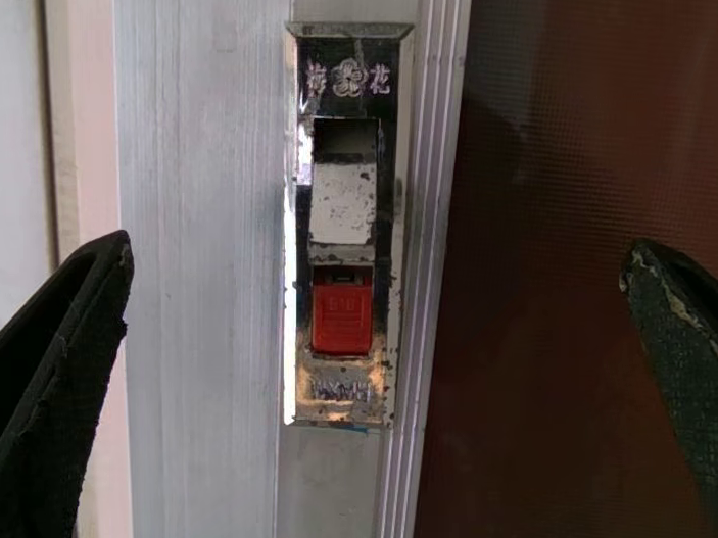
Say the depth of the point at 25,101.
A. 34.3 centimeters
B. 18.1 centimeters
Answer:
A
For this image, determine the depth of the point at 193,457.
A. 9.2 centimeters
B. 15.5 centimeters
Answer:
B
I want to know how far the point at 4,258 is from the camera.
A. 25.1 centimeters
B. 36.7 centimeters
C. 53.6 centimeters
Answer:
B
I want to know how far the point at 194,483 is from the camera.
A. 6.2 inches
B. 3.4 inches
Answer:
A
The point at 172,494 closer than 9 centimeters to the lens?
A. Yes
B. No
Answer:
B
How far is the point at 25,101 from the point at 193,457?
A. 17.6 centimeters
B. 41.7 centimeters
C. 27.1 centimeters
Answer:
C
